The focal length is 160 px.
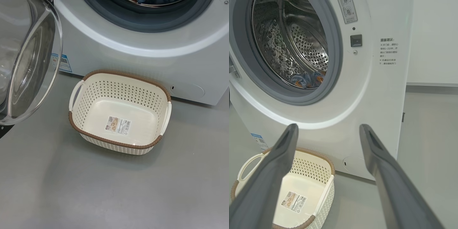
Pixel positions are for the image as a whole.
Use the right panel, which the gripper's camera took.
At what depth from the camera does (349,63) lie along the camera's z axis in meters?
0.34

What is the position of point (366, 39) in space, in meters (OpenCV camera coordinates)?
(0.038, -0.133, 0.300)

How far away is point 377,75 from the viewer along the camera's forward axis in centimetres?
31.1

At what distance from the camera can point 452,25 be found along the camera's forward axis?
0.81 meters

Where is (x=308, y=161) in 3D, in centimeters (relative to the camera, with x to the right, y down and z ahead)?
(-11.6, 15.7, 51.4)

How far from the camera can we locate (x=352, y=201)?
18.51 inches

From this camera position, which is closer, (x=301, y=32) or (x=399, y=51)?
(x=399, y=51)

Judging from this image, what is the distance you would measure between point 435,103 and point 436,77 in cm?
15.9

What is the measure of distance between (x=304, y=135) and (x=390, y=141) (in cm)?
25.5

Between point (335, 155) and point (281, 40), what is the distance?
50.8cm

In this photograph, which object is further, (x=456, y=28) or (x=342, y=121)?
(x=456, y=28)

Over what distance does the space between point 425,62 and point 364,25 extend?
755 millimetres

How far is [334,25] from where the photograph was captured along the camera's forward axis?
0.30m

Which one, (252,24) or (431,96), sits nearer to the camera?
(252,24)

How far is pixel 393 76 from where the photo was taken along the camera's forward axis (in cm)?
30.4

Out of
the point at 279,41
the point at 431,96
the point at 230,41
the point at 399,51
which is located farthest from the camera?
the point at 431,96

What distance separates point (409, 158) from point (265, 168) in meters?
0.60

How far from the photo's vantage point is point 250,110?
1.707 ft

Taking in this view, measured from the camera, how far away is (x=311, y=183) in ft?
1.76

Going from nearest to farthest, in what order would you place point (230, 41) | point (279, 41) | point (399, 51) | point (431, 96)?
point (399, 51) → point (230, 41) → point (279, 41) → point (431, 96)

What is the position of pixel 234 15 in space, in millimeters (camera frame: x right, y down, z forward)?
(-271, -248, 378)

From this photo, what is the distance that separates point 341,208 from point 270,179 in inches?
18.13

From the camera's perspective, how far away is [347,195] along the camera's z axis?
0.49 m
